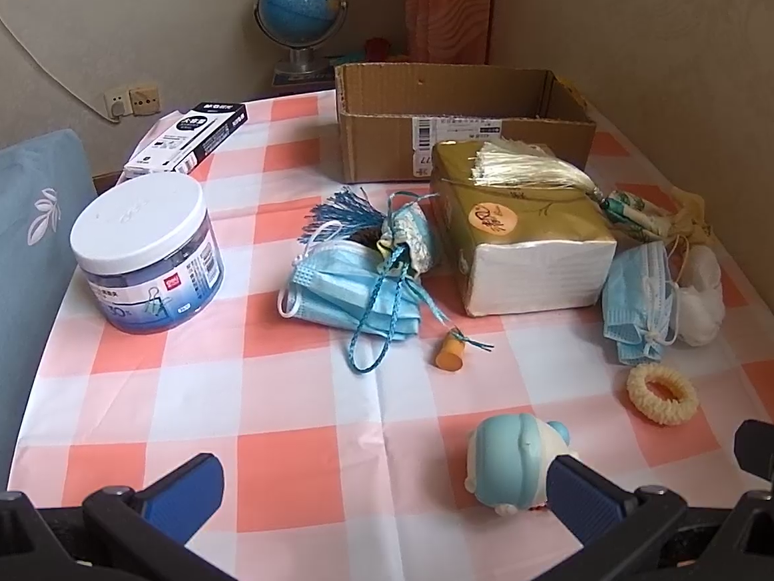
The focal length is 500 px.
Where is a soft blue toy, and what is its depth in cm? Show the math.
Location: (515, 467)
Edge pixels: (484, 504), (541, 420)
Size in pixels = √((541 - 484)² + (504 - 420)²) = 102 px
Physical size ≈ 4.6 cm
Distance from the camera = focal length × physical size / size in pixels = 500 × 4.6 / 102 = 22.5 cm
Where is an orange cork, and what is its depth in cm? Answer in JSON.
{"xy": [449, 354], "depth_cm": 28.3}
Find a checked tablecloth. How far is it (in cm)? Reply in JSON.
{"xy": [326, 427], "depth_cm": 26.5}
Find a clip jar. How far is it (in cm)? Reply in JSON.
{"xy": [146, 254], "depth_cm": 27.0}
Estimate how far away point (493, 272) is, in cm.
28.9
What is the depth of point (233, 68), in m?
1.189
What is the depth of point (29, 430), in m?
0.259
